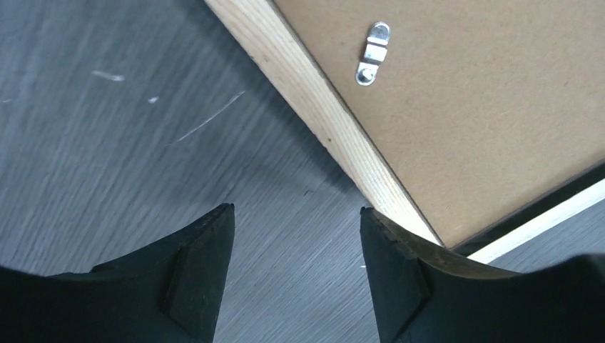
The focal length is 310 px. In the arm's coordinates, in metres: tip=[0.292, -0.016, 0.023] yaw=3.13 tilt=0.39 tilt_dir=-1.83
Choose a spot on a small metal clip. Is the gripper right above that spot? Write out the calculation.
Small metal clip: pixel (379, 35)
Where the gripper would land: (295, 198)
Gap right in the picture ≈ 0.031 m
Gap up in the picture ≈ 0.077 m
Picture right, in the arm's axes = (cos(yaw), sin(yaw)) = (cos(3.13), sin(3.13)) = (-1.000, 0.012)
Picture up, in the arm's axes = (-sin(yaw), cos(yaw)) = (-0.012, -1.000)
Move = gap right × picture right + gap up × picture up = 0.031 × (-1.000, 0.012) + 0.077 × (-0.012, -1.000) = (-0.032, -0.077) m
Target = tip + move = (0.292, -0.016) + (-0.032, -0.077) = (0.260, -0.093) m
Distance to move = √((-0.032)² + (-0.077)²) = 0.083 m
Lined up (within 0.02 m)? 0.083 ≥ 0.02, so no
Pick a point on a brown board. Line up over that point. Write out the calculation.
Brown board: pixel (479, 114)
Where the gripper would land: (295, 198)
Gap right in the picture ≈ 0.082 m
Gap up in the picture ≈ 0.045 m
Picture right, in the arm's axes = (cos(yaw), sin(yaw)) = (cos(3.13), sin(3.13)) = (-1.000, 0.012)
Picture up, in the arm's axes = (-sin(yaw), cos(yaw)) = (-0.012, -1.000)
Move = gap right × picture right + gap up × picture up = 0.082 × (-1.000, 0.012) + 0.045 × (-0.012, -1.000) = (-0.083, -0.044) m
Target = tip + move = (0.292, -0.016) + (-0.083, -0.044) = (0.209, -0.060) m
Distance to move = √((-0.083)² + (-0.044)²) = 0.094 m
Lined up before the move (within 0.02 m)? 0.094 ≥ 0.02, so no
